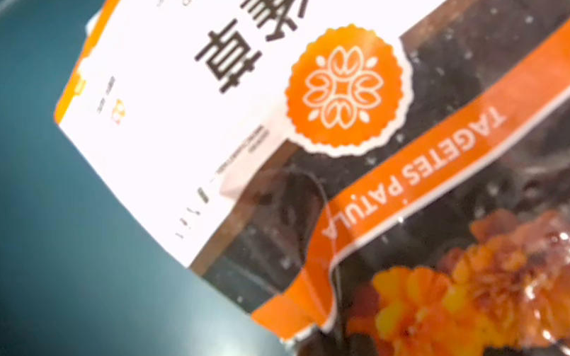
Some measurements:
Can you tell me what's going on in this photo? It's a blurry close-up of a shiny white, black and orange packet turned nearly upside down, with large dark characters and the words "TAGETES PATULA" on it. There's a round orange emblem and a picture of orange flowers on the front. Behind it is a plain, dark teal background.
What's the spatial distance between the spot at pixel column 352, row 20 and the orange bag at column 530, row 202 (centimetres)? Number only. 4.5
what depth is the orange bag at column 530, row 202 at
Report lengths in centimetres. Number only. 8.4
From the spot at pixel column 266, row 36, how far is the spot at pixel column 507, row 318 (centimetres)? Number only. 6.6
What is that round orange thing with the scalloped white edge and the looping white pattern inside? It's a decorative emblem printed on the packaging.
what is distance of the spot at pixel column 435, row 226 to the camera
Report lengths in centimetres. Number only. 8.9
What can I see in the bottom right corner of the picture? That's a picture of orange marigold flowers on a packet labelled "Tagetes patula".
